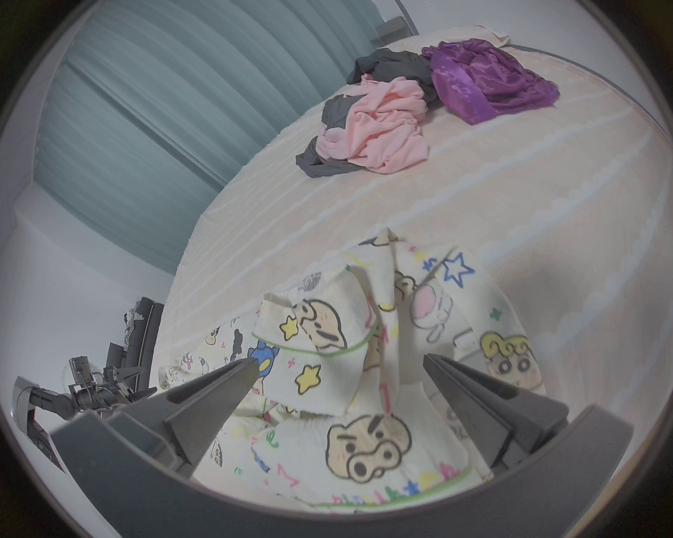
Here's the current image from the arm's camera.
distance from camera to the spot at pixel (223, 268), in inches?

15.2in.

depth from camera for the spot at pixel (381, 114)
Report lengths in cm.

20.0cm.

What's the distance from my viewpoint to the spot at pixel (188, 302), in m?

0.469m.

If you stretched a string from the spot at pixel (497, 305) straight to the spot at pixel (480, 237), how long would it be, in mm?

61mm.

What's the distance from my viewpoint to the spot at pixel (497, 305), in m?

0.093m.

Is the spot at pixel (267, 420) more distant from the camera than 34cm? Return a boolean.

False

